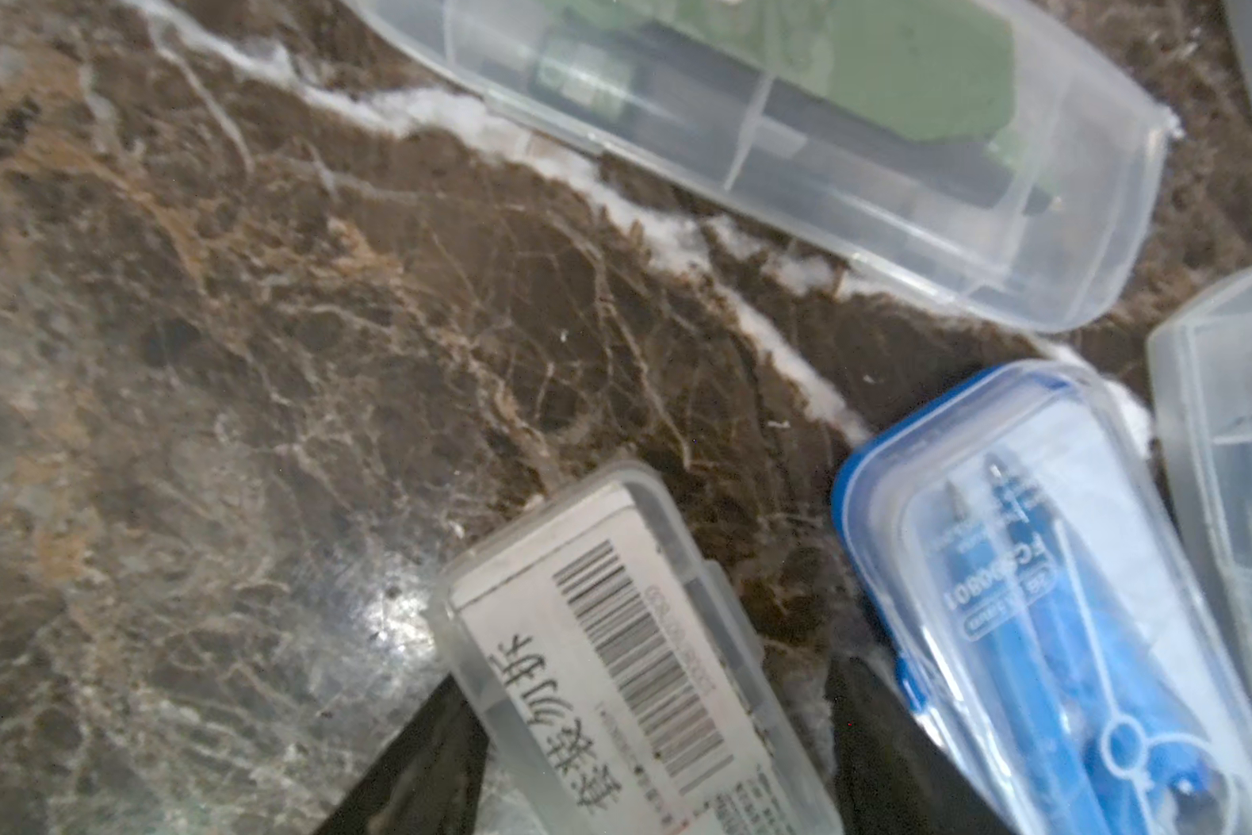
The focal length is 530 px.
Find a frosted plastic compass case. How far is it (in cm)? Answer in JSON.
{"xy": [1008, 539], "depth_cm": 8.8}
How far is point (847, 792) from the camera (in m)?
0.09
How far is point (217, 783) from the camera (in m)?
0.09
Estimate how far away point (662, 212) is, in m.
0.10
